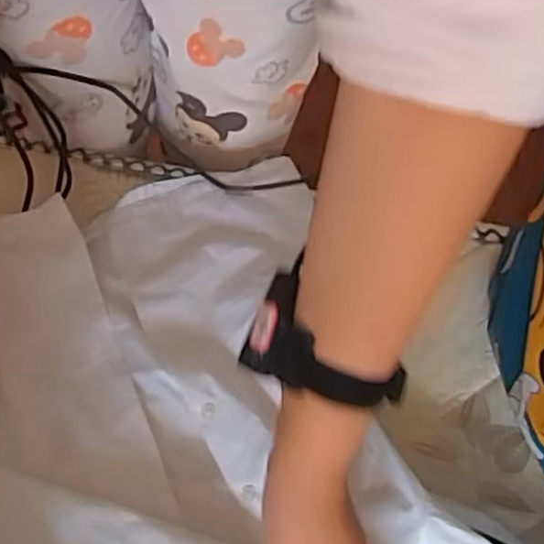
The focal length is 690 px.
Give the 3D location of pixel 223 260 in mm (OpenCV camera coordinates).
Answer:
(-46, -9, 623)

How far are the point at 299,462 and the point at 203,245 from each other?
0.935ft

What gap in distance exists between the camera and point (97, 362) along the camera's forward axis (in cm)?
56.7

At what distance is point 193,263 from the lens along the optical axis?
2.029 feet

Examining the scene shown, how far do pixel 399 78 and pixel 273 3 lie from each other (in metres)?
0.345

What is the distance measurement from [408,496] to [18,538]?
11.27 inches

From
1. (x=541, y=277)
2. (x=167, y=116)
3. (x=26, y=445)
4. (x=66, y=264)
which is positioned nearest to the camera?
(x=541, y=277)

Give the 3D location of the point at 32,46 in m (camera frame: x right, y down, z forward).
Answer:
(-0.200, -0.187, 0.571)

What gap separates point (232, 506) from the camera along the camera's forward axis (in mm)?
515

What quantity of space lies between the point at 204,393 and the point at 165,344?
0.054 m

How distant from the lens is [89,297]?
0.587m

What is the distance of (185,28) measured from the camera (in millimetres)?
621

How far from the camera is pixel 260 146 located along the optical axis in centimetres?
73.6

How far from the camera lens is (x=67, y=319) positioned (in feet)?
1.897

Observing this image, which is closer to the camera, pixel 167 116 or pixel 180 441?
pixel 180 441

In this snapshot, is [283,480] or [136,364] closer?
[283,480]

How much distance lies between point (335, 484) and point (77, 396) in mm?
255

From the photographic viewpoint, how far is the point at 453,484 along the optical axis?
57.1cm

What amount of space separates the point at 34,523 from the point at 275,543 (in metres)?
0.202

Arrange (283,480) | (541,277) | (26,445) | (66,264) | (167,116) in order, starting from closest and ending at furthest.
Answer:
(283,480) → (541,277) → (26,445) → (66,264) → (167,116)

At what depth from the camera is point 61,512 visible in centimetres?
49.1

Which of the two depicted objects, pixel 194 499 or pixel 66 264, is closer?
pixel 194 499

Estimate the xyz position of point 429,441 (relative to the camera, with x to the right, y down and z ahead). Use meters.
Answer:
(0.129, 0.143, 0.587)
